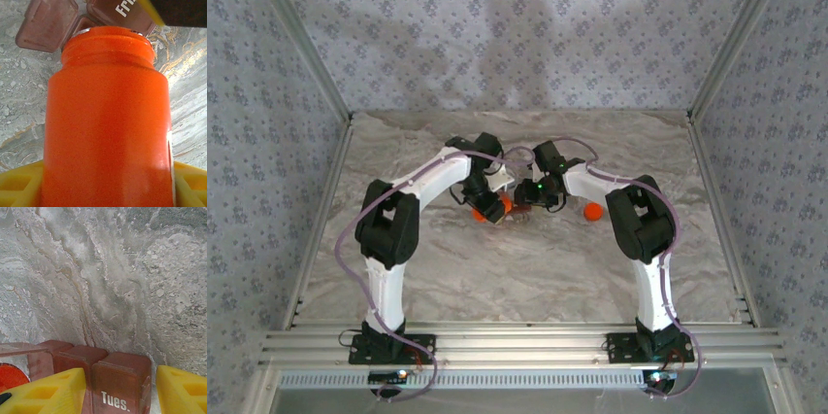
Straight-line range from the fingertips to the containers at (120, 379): 1 cm.
